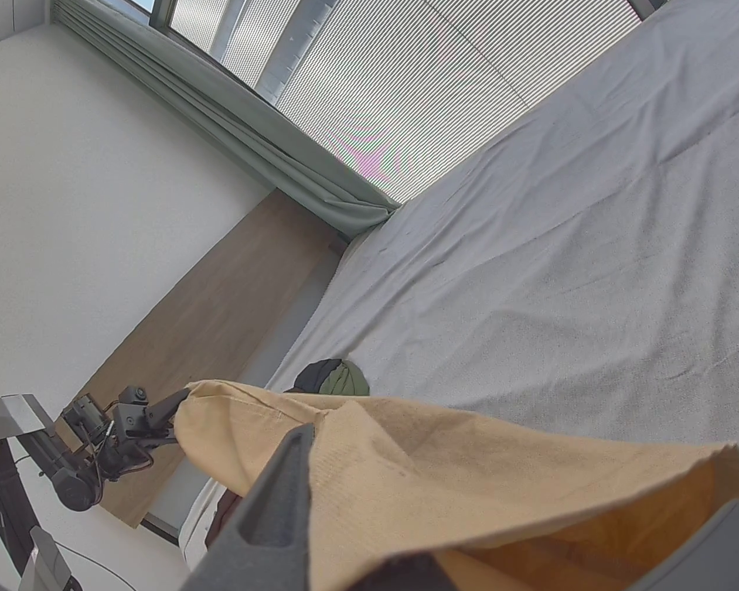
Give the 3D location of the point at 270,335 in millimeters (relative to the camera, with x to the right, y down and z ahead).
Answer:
(-381, 159, 1137)

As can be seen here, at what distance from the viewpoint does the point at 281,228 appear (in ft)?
4.413

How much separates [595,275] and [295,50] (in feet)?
4.336

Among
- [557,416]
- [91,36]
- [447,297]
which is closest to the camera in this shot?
[557,416]

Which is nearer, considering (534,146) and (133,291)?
(534,146)

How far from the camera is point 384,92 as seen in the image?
1058 millimetres

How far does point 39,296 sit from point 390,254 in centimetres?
123.1

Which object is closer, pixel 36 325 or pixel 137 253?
pixel 36 325

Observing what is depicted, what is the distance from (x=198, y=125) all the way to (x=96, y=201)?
0.640 m

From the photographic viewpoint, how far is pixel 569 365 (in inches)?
12.16

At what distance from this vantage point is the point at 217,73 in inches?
40.87

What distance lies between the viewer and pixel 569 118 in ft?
2.023

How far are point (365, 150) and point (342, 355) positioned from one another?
0.934 metres

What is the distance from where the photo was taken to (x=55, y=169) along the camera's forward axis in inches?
30.27

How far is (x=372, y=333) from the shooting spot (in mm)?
720

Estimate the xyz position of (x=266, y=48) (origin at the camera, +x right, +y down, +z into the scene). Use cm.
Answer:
(-40.9, -107.5, 101.5)

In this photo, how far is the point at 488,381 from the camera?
1.267 ft

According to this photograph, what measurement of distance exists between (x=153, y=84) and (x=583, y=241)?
181.4 centimetres

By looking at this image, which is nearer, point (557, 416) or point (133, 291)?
point (557, 416)

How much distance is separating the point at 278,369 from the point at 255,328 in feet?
0.633

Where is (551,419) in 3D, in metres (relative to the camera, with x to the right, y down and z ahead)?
(0.190, 0.128, 0.287)

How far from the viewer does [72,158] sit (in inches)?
32.50

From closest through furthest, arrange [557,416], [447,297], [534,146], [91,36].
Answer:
[557,416], [447,297], [534,146], [91,36]
